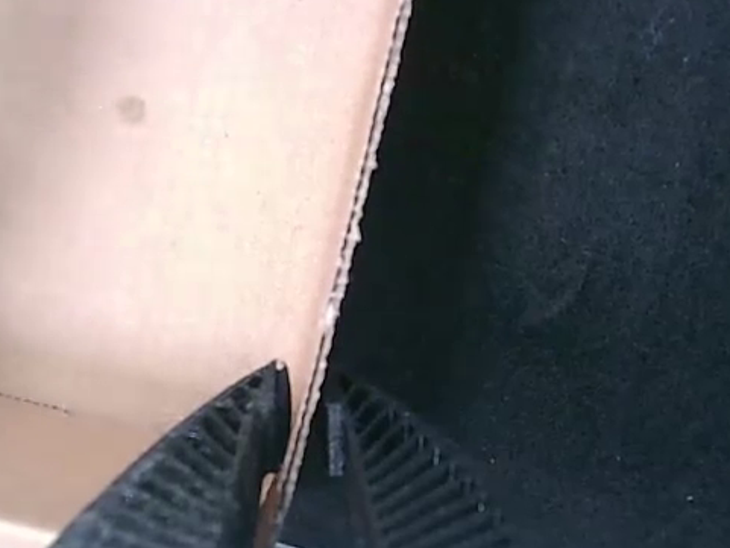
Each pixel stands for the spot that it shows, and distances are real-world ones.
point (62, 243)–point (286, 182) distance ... 4.9cm
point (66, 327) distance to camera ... 14.5cm
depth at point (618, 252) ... 15.1cm
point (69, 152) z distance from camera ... 14.4cm
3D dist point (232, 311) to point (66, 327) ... 3.6cm
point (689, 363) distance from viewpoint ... 15.1cm
